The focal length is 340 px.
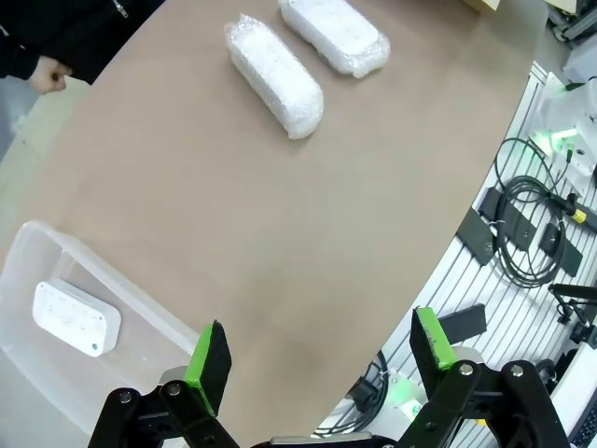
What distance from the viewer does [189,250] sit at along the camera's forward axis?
44.2cm

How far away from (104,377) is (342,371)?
1.184 ft

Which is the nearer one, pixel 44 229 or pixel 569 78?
pixel 44 229

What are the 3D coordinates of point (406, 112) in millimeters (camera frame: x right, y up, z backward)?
(160, 172, -465)

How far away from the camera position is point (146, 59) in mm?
449

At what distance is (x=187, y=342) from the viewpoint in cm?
34.4

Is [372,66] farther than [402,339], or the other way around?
[402,339]

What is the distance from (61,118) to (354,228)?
154.1 cm

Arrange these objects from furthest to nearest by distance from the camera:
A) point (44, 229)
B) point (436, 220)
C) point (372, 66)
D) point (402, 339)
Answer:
point (402, 339) > point (436, 220) > point (372, 66) > point (44, 229)

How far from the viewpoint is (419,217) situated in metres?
0.460

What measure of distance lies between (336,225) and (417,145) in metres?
0.170

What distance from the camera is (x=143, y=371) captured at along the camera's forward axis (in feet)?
1.411

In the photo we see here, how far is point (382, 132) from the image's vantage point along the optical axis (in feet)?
1.515

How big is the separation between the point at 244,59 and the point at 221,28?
5.42 inches

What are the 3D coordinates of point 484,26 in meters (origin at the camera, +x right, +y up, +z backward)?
(0.347, 0.375, -0.481)

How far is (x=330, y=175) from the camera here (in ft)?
1.495

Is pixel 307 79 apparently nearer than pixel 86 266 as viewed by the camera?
No

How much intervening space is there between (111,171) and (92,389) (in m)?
0.335

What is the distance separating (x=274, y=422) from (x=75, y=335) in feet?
1.022

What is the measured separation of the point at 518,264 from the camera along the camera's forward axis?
61.5 cm

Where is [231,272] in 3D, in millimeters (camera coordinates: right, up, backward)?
(-89, -59, -445)

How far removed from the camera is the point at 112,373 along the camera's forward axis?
427 mm

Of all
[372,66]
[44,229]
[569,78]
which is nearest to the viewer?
[44,229]
